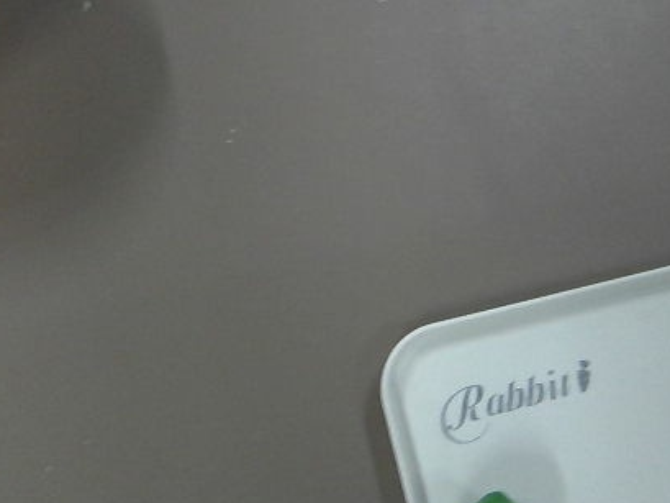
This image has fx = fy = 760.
[INFO] sensor-to-spot at pixel x=330, y=348 distance: 40.8 centimeters
[INFO] Distance (the spot at pixel x=87, y=500, the spot at pixel x=515, y=344): 23.5 centimeters
[INFO] the spot at pixel x=87, y=500 depth value: 37.5 centimeters
